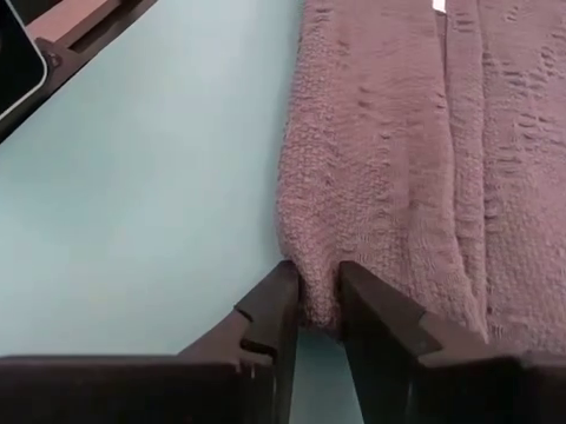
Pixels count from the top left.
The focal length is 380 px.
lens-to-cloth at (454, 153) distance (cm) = 15.0
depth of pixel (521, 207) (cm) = 14.3
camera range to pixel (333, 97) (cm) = 15.1
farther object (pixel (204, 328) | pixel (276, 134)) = pixel (276, 134)
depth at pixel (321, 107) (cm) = 14.6
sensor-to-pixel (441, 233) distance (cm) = 12.6
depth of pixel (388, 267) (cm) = 11.9
